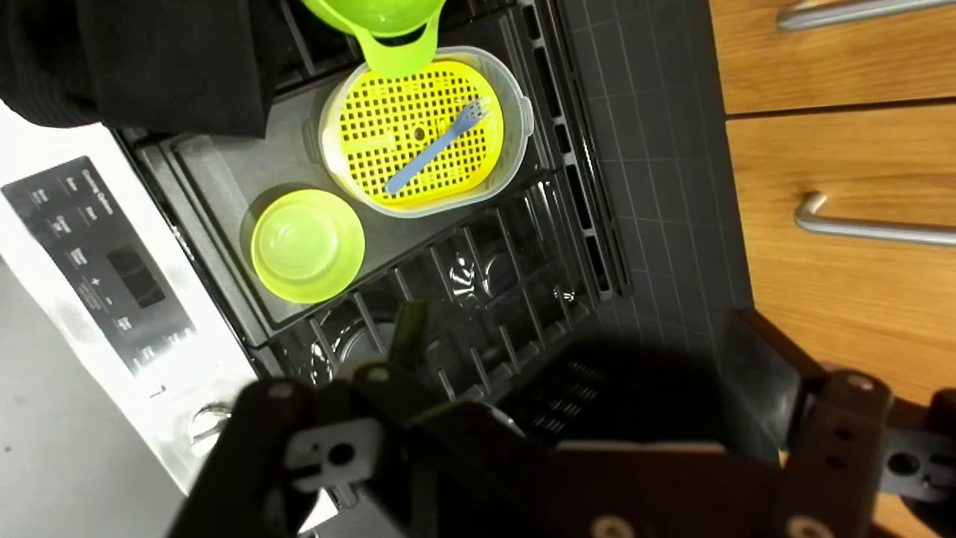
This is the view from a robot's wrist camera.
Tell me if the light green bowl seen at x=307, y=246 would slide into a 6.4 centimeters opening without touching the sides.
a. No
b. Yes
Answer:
a
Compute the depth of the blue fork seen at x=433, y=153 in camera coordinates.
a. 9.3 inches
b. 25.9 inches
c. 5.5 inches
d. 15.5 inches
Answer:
b
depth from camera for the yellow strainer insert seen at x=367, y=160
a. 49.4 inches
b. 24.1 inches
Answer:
b
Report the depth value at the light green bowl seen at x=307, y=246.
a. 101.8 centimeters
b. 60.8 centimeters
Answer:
b
